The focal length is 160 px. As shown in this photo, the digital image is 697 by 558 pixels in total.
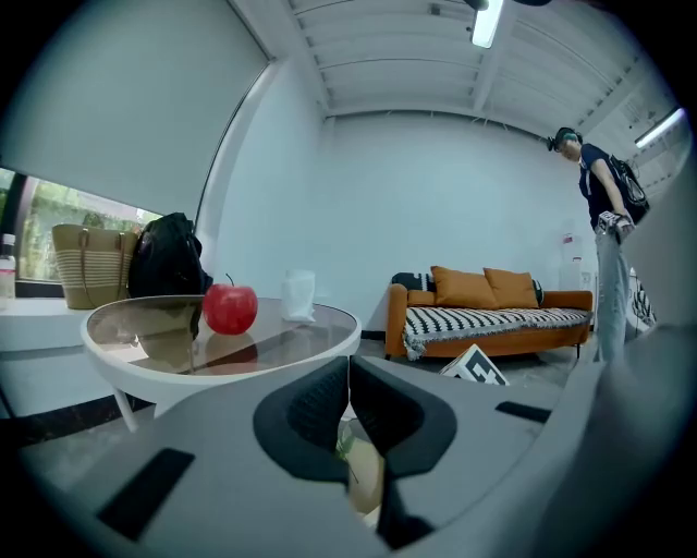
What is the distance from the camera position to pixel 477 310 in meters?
1.06

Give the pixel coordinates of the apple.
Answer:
[230, 308]

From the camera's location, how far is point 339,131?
176.9 centimetres

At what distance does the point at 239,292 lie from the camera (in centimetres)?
20.7

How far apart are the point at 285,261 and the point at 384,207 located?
3.629 feet

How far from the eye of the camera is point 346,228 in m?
1.67

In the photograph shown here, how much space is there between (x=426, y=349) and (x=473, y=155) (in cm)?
222.1

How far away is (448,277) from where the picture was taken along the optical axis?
1229mm

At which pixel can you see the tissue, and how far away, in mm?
[298, 294], 328 mm

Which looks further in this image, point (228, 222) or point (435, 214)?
point (435, 214)

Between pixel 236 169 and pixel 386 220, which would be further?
pixel 386 220

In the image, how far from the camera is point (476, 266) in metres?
1.39

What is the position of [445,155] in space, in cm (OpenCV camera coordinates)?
(115.2, -140.6, 149.0)

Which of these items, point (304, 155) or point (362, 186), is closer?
point (304, 155)

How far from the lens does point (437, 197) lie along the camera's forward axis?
1.50 meters

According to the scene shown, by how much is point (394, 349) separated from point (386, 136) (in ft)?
7.44

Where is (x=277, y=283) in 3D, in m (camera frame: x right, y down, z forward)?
(-0.519, 0.055, 1.188)

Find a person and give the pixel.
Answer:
(600, 219)

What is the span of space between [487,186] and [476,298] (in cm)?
133.4

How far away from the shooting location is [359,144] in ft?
5.57
